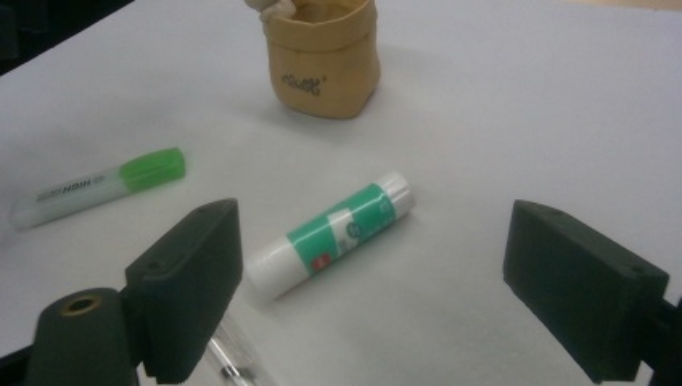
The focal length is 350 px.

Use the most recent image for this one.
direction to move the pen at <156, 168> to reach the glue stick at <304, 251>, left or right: right
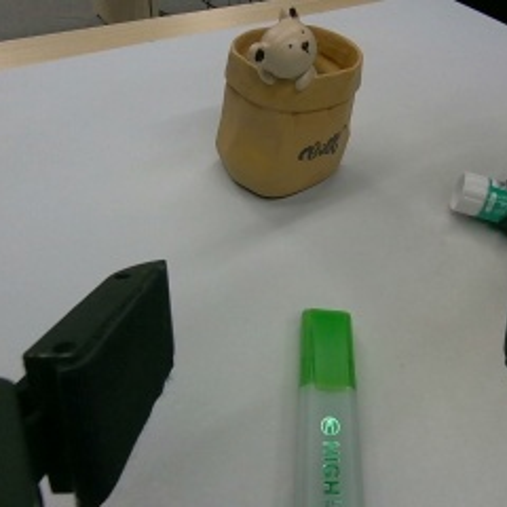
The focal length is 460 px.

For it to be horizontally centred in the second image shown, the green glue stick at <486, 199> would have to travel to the left.
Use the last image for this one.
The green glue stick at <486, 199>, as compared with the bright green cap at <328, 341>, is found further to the right in the image.
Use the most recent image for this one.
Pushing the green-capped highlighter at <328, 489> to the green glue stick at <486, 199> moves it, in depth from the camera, farther
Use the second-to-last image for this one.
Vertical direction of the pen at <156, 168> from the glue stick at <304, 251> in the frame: up
